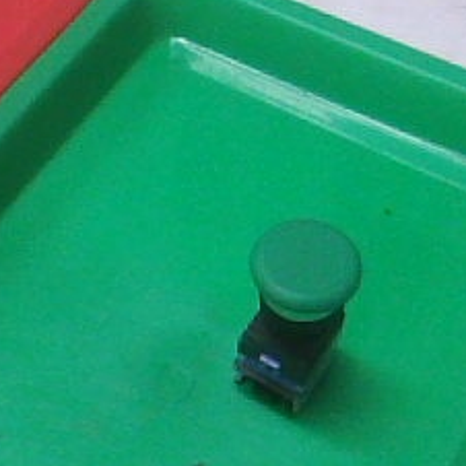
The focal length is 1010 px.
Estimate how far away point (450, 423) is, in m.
0.392
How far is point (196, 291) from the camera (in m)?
0.424
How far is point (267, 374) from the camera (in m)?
0.379
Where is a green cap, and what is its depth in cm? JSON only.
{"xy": [304, 262], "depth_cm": 34.3}
